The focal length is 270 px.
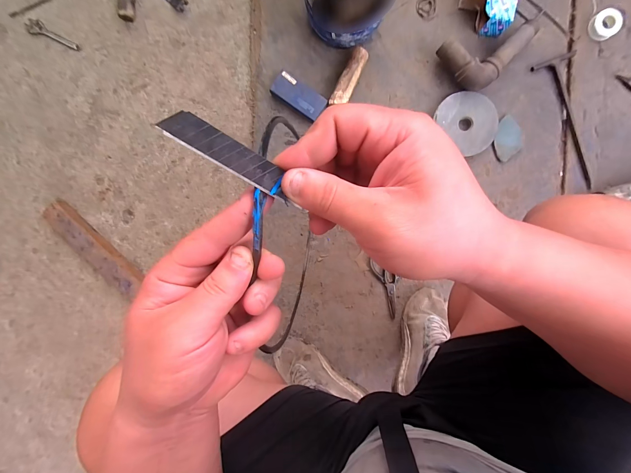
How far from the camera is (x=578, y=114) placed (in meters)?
0.708

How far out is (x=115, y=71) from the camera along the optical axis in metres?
0.727

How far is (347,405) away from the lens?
446 mm

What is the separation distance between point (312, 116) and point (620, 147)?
2.656 feet

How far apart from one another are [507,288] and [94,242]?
36.02 inches

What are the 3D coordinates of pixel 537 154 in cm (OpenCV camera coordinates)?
(58.1, -21.4, 71.2)

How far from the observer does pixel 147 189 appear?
0.745 meters

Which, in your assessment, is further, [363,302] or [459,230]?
[363,302]

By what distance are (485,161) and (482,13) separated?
35.7 cm

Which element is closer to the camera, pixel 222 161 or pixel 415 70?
pixel 222 161

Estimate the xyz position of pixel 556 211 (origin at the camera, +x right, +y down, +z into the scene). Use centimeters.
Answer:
(24.8, -2.6, 28.0)

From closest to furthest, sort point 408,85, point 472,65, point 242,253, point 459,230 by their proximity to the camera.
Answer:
point 459,230 < point 242,253 < point 472,65 < point 408,85

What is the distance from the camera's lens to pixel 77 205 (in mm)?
753

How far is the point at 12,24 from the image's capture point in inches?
28.42

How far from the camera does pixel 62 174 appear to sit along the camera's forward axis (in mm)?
755

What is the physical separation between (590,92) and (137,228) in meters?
1.273

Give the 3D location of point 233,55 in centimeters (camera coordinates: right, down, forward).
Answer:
(-21.6, -47.9, 71.6)

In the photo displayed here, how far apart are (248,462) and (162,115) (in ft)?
2.606

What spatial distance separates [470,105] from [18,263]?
130.4 cm

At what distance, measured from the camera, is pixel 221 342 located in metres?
0.169

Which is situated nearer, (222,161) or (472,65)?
(222,161)

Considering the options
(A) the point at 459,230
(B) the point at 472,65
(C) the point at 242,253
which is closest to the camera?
(A) the point at 459,230

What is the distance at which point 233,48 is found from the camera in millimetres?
715
